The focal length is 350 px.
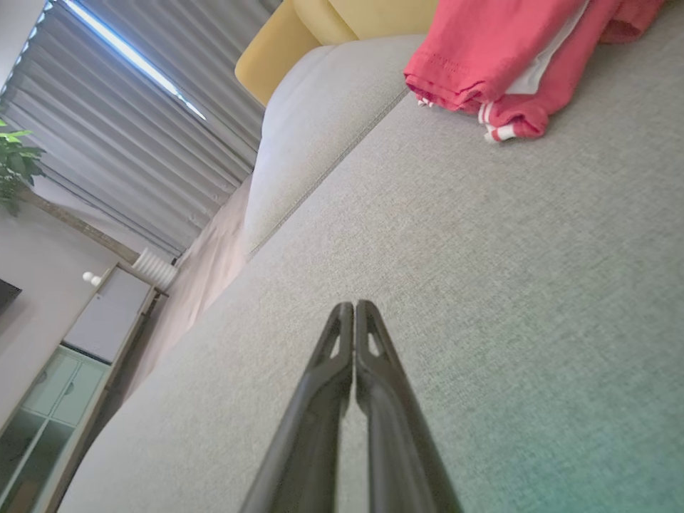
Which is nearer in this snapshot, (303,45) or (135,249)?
(303,45)

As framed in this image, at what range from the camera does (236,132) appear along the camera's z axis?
3540 mm

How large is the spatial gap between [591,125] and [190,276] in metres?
3.00

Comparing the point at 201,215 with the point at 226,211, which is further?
the point at 201,215

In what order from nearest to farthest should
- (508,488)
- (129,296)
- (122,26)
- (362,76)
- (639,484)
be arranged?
(639,484) < (508,488) < (362,76) < (129,296) < (122,26)

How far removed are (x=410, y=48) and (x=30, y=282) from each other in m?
3.16

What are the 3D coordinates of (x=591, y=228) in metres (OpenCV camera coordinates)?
(0.101, -0.012, 0.140)

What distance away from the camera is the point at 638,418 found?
0.319 feet

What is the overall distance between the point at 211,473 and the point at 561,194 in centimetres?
26.1

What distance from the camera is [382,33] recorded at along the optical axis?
102.7 centimetres

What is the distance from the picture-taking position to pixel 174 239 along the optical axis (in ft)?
12.96

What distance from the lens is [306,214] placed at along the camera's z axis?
38.1 cm

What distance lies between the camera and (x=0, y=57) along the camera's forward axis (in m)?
2.97

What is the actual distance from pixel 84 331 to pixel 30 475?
88.5 cm

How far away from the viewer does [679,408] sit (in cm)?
9.2

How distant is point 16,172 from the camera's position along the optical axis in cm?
273.3

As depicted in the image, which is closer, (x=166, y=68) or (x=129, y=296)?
(x=129, y=296)

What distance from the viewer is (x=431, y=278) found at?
18.3 centimetres

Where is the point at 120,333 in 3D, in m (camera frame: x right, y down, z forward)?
(-1.550, 0.542, 2.430)

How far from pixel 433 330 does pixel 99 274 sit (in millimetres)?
3610

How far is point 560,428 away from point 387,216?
168mm

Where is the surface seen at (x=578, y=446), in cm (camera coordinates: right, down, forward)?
(7.5, 6.1, 10.4)

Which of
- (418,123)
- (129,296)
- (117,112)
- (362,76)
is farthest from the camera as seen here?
(117,112)
